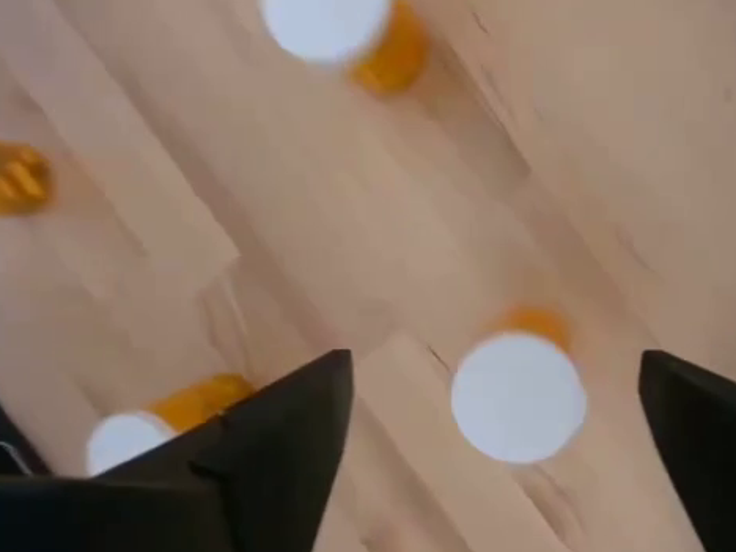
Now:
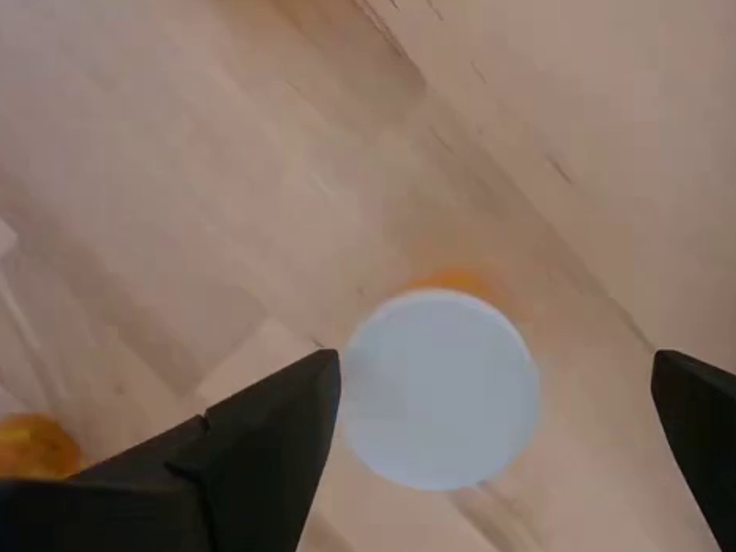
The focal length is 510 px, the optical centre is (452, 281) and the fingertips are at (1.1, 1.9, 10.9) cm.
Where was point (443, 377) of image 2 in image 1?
[521, 388]
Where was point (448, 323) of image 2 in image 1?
[529, 355]
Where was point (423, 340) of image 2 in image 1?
[512, 364]
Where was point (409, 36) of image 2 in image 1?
[519, 135]
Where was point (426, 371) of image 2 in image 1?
[511, 383]
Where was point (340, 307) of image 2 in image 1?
[450, 326]
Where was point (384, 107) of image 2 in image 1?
[498, 185]
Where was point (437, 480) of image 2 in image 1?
[502, 453]
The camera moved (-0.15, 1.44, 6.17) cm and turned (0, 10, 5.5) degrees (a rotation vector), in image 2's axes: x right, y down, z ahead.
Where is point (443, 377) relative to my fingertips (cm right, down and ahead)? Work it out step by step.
Same point in image 1: (521, 388)
Lens distortion: small
With the camera's turn undone = (521, 388) rotated by (0, -10, -5.5) degrees = (442, 384)
Shift in y = 384 - 377 = 7 px, too small to triangulate
Depth by eye: about 10.8 cm
Right of the camera = (x - centre x) * depth / focal length = (443 - 452) * 10.8 / 510 = -0.2 cm
Down from the camera = (y - centre y) * depth / focal length = (377 - 281) * 10.8 / 510 = 2.0 cm
Offset = (right, down, depth) - fingertips = (-0.2, 2.0, 10.8) - (1.1, 1.9, 10.9) = (-1.3, 0.1, -0.1) cm
Between the fingers? yes
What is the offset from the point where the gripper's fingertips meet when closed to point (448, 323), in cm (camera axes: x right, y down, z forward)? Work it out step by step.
Same point in image 1: (529, 355)
Lens distortion: small
With the camera's turn undone = (529, 355) rotated by (0, -10, -5.5) degrees = (446, 351)
Shift in y = 351 - 323 = 28 px
Pixels from centre = 351 - 281 = 70 px
Depth = (focal length * move down - pixels from centre * move ahead) / shift = (510 * 1.44 - 70 * 6.17) / 28 = (734.4 - 431.9) / 28 = 302.5 / 28 = 10.8 cm
Right of the camera = (x - centre x) * depth / focal length = (448 - 452) * 10.8 / 510 = -0.1 cm
Down from the camera = (y - centre y) * depth / focal length = (323 - 281) * 10.8 / 510 = 0.9 cm
Offset = (right, down, depth) - fingertips = (-0.1, 0.9, 10.8) - (1.1, 1.9, 10.9) = (-1.2, -1.0, -0.1) cm
Between the fingers? yes
